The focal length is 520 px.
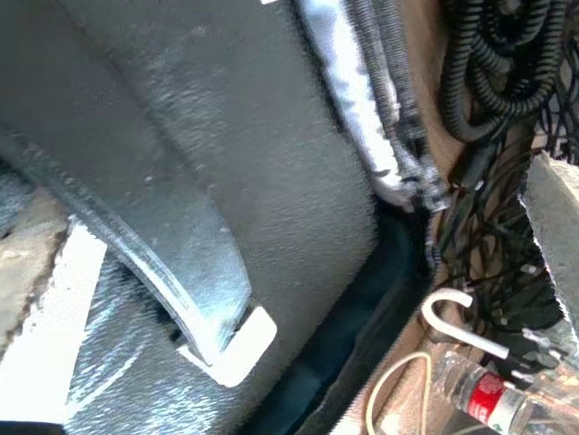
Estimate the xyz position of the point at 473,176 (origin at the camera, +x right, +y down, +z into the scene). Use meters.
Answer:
(0.199, -0.044, 0.567)

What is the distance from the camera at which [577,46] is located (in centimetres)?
60.0

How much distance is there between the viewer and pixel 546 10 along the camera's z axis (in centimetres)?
45.1

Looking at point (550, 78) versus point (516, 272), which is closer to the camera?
point (550, 78)

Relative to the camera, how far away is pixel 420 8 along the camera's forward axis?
42.7 cm

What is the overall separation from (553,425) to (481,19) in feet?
1.59

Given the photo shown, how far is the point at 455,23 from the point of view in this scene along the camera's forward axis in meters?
0.44

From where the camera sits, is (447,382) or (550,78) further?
(447,382)

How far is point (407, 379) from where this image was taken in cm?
67.4

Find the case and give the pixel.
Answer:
(213, 119)

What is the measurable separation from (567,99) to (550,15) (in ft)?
0.56

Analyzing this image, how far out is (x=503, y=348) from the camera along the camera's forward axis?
2.031ft

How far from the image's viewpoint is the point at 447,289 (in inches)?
23.99

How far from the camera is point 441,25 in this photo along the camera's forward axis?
0.45 meters

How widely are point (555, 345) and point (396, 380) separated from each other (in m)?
0.19

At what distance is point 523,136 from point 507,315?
27.2 cm

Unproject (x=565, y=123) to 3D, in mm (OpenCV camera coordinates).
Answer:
(336, -114, 636)
